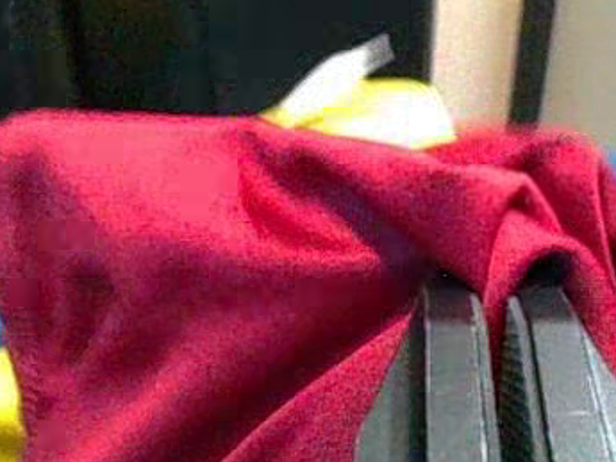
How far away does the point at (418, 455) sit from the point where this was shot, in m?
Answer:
I'd say 0.072 meters.
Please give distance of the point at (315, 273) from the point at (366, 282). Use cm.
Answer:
It comes to 0.8 centimeters.
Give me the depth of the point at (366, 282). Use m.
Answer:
Depth: 0.112 meters.
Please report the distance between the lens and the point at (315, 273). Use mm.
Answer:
Approximately 114 millimeters.
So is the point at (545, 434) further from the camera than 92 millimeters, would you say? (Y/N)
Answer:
N
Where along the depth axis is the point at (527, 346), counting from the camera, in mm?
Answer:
Estimated at 80 millimeters.
